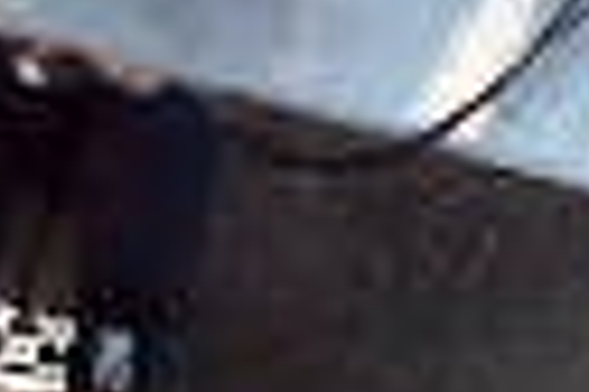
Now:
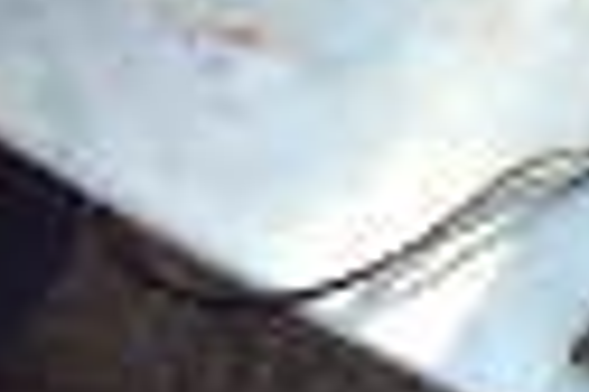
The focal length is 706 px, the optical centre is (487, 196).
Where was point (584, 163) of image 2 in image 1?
out of view
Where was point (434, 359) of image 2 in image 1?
[580, 165]
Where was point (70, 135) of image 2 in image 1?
[183, 40]
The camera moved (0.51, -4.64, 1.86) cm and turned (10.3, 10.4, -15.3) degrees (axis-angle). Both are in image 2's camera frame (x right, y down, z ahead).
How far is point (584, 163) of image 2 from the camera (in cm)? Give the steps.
Match in image 1: out of view, so can't triangulate
Depth by eye ≈ 52.8 cm
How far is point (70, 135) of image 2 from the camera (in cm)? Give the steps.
Match in image 1: (183, 40)
Lens distortion: too large to triangulate
Depth by eye ≈ 37.3 cm
